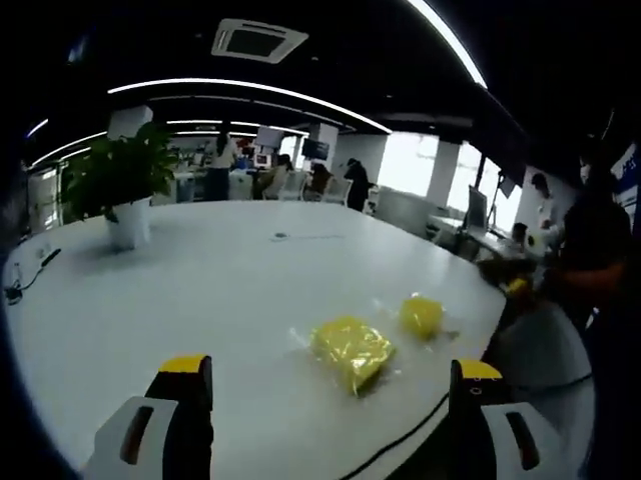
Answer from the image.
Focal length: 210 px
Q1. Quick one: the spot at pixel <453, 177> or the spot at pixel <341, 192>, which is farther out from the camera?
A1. the spot at pixel <453, 177>

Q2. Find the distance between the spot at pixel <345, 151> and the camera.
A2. 6.24 m

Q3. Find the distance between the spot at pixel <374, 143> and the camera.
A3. 5.48 m

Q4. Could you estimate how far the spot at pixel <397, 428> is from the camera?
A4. 0.17 m

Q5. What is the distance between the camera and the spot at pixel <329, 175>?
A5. 3.19 m

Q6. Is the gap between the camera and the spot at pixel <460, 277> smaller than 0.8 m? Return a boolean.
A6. true

